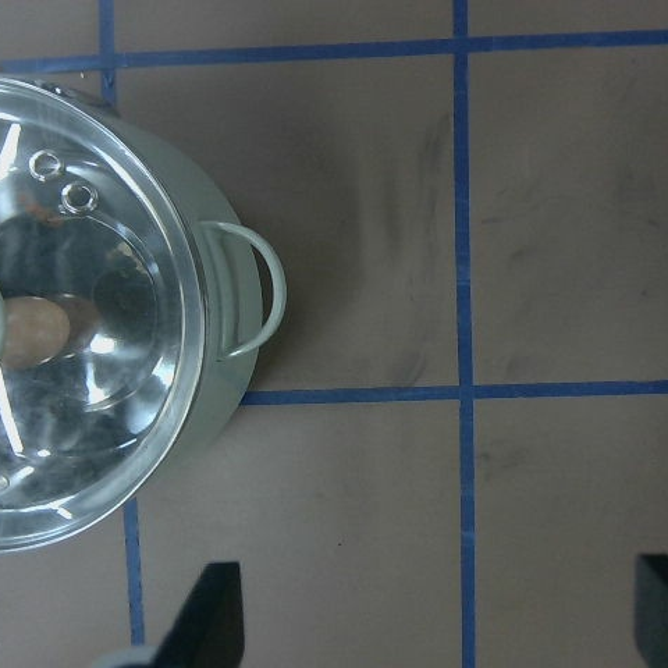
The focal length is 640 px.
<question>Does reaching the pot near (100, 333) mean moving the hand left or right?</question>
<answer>Left</answer>
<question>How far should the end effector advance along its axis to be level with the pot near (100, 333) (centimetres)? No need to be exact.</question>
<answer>25 centimetres</answer>
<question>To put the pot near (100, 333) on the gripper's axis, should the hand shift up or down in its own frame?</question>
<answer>Up</answer>
